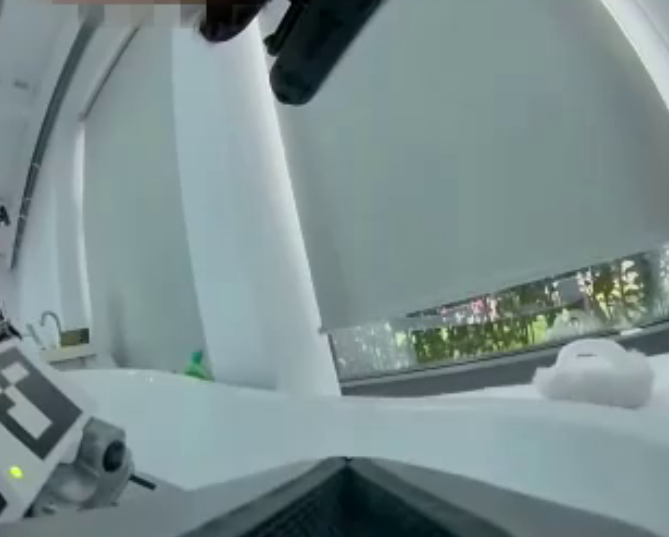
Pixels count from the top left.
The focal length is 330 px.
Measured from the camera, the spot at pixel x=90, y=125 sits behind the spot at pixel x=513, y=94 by 116.4cm.
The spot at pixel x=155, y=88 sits 117.2cm from the camera.
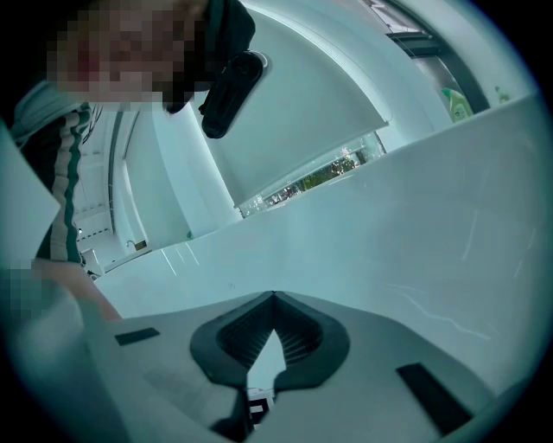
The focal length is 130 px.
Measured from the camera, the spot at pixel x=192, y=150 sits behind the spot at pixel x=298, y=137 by 8.6cm.
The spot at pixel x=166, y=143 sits 54.5cm from the camera.
